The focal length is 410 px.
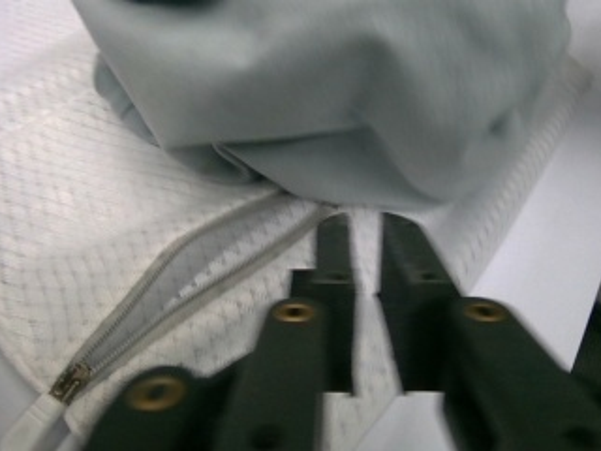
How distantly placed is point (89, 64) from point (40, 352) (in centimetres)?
14.9

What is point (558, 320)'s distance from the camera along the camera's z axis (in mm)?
151

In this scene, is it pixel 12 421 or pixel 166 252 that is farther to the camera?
pixel 166 252

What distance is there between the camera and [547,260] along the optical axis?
0.539 ft

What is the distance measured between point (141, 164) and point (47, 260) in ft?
0.17

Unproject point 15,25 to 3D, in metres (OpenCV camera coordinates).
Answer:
(-0.156, -0.110, 0.230)

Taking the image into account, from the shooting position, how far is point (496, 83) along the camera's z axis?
5.26 inches

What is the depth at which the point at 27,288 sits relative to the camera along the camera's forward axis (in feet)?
0.48

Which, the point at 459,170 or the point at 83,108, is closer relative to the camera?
the point at 459,170

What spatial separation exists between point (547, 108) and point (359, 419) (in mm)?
184

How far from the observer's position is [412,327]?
0.07m

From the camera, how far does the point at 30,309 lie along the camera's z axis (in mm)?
142

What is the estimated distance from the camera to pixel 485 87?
0.435 feet

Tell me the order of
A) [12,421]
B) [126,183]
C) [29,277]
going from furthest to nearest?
[126,183] → [29,277] → [12,421]

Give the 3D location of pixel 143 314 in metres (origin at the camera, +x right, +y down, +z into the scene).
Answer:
(-0.053, 0.030, 0.141)

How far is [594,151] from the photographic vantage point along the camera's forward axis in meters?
0.20

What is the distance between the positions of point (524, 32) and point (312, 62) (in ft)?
0.23
